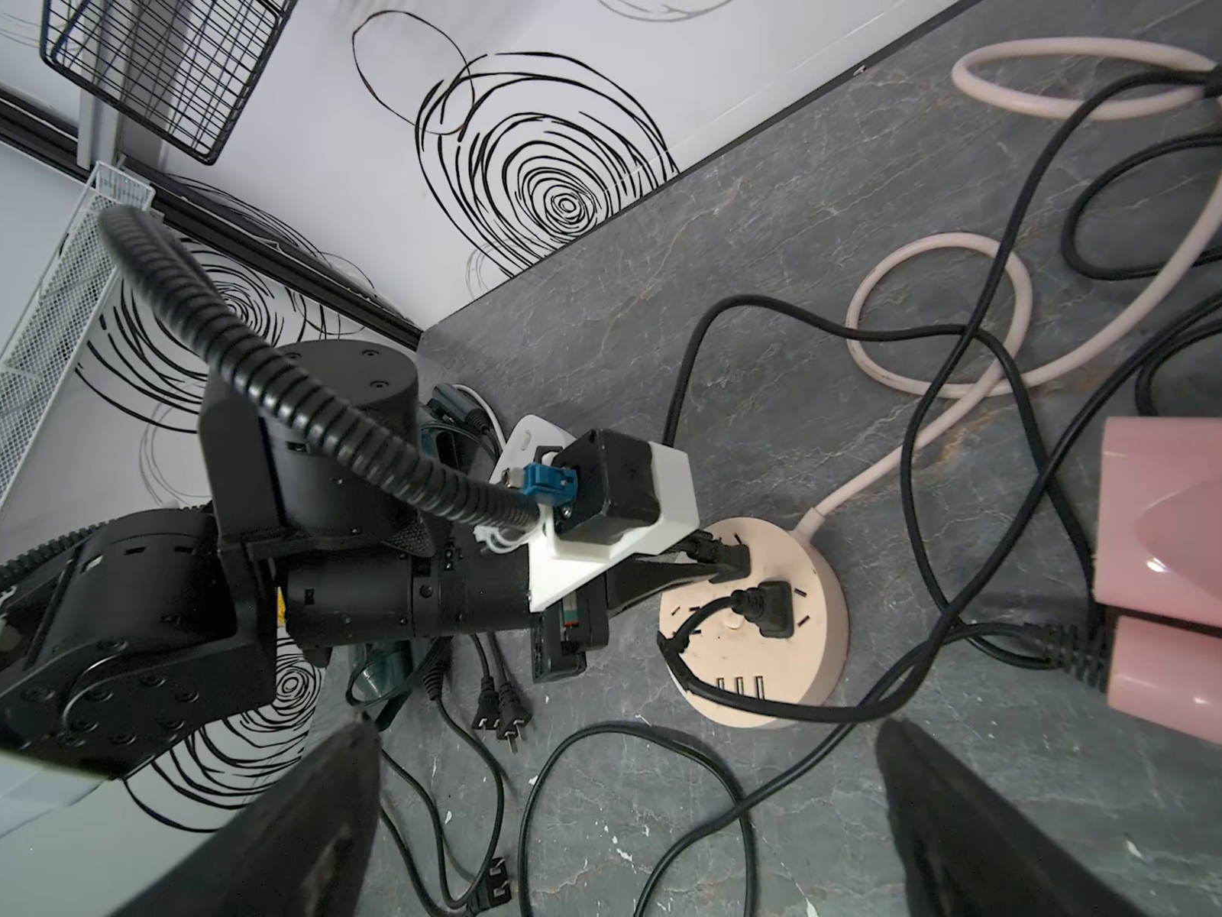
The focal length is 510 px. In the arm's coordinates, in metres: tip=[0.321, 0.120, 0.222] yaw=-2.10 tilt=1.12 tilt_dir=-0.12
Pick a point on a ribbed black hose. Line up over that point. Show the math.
Ribbed black hose: at (260, 368)
Going straight down, the gripper lands at: (923, 758)
Gap right in the image ≈ -0.040 m
Gap up in the image ≈ 0.060 m
Image right, in the arm's axes = (cos(yaw), sin(yaw)) = (cos(-2.10), sin(-2.10)) = (-0.505, -0.863)
Image up, in the arm's axes = (-sin(yaw), cos(yaw)) = (0.863, -0.505)
Move = gap right × image right + gap up × image up = -0.040 × (-0.505, -0.863) + 0.060 × (0.863, -0.505) = (0.072, 0.004) m
New position = tip + move = (0.321, 0.120) + (0.072, 0.004) = (0.393, 0.124) m
Distance to move = √(0.072² + 0.004²) = 0.072 m
Lined up before the move (within 0.02 m)? 0.072 ≥ 0.02, so no
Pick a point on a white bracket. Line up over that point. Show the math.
White bracket: at (627, 548)
Going straight down, the gripper lands at: (923, 758)
Gap right in the image ≈ -0.049 m
Gap up in the image ≈ 0.062 m
Image right, in the arm's axes = (cos(yaw), sin(yaw)) = (cos(-2.10), sin(-2.10)) = (-0.505, -0.863)
Image up, in the arm's axes = (-sin(yaw), cos(yaw)) = (0.863, -0.505)
Move = gap right × image right + gap up × image up = -0.049 × (-0.505, -0.863) + 0.062 × (0.863, -0.505) = (0.078, 0.011) m
New position = tip + move = (0.321, 0.120) + (0.078, 0.011) = (0.399, 0.131) m
Distance to move = √(0.078² + 0.011²) = 0.079 m
Lined up before the move (within 0.02 m)? 0.079 ≥ 0.02, so no
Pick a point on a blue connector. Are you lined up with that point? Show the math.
Blue connector: at (549, 478)
Going straight down, the gripper lands at: (923, 758)
Gap right in the image ≈ -0.049 m
Gap up in the image ≈ 0.073 m
Image right, in the arm's axes = (cos(yaw), sin(yaw)) = (cos(-2.10), sin(-2.10)) = (-0.505, -0.863)
Image up, in the arm's axes = (-sin(yaw), cos(yaw)) = (0.863, -0.505)
Move = gap right × image right + gap up × image up = -0.049 × (-0.505, -0.863) + 0.073 × (0.863, -0.505) = (0.088, 0.005) m
New position = tip + move = (0.321, 0.120) + (0.088, 0.005) = (0.409, 0.125) m
Distance to move = √(0.088² + 0.005²) = 0.088 m
Lined up (within 0.02 m)? 0.088 ≥ 0.02, so no
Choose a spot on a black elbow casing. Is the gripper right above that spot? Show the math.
Black elbow casing: at (117, 633)
Going straight down, the gripper lands at: (923, 758)
Gap right in the image ≈ -0.170 m
Gap up in the image ≈ 0.031 m
Image right, in the arm's axes = (cos(yaw), sin(yaw)) = (cos(-2.10), sin(-2.10)) = (-0.505, -0.863)
Image up, in the arm's axes = (-sin(yaw), cos(yaw)) = (0.863, -0.505)
Move = gap right × image right + gap up × image up = -0.170 × (-0.505, -0.863) + 0.031 × (0.863, -0.505) = (0.113, 0.131) m
New position = tip + move = (0.321, 0.120) + (0.113, 0.131) = (0.434, 0.251) m
Distance to move = √(0.113² + 0.131²) = 0.173 m
Lined up (within 0.02 m)? 0.173 ≥ 0.02, so no
